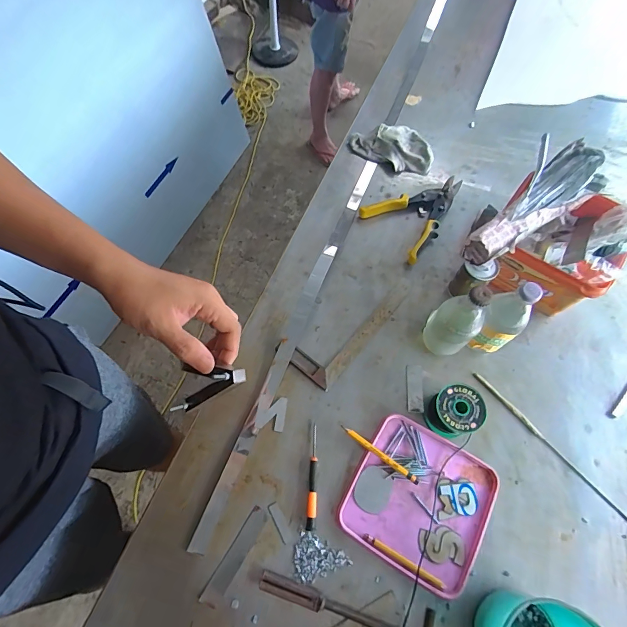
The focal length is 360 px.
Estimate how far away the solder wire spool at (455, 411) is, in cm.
54.8
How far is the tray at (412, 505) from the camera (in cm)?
52.5
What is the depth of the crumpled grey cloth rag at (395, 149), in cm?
80.2
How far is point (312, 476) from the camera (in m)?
0.528
